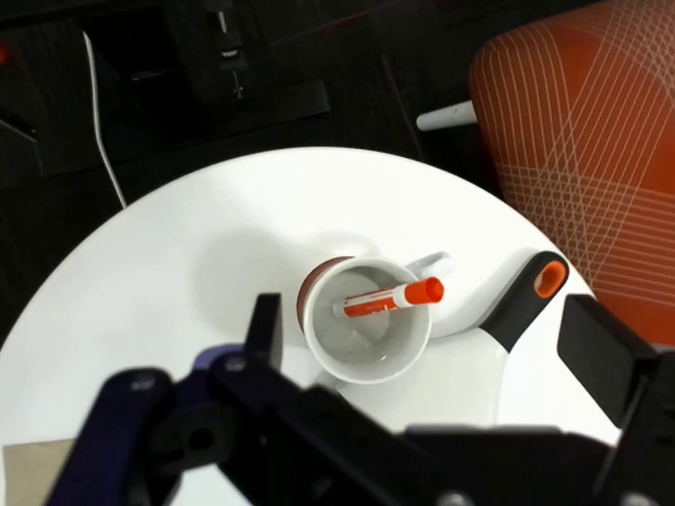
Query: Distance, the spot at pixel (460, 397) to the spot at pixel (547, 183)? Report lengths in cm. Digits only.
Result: 52.7
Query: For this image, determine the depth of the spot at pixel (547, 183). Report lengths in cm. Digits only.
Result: 86.3
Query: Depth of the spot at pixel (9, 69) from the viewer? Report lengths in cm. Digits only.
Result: 105.1
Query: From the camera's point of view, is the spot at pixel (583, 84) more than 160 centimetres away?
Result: no
